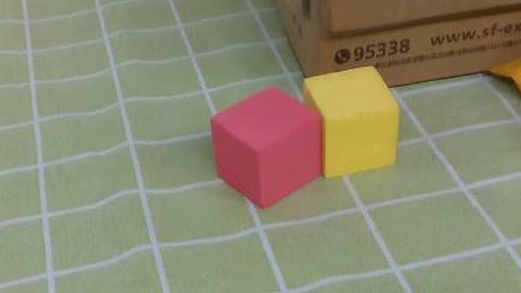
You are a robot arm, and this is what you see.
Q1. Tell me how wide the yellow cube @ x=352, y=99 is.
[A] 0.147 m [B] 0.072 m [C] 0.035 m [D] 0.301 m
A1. C

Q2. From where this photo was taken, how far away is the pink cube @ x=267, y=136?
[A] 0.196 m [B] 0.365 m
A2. B

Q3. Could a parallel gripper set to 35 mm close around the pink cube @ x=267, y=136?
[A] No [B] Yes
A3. A

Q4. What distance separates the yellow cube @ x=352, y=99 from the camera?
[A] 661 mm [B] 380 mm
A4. B

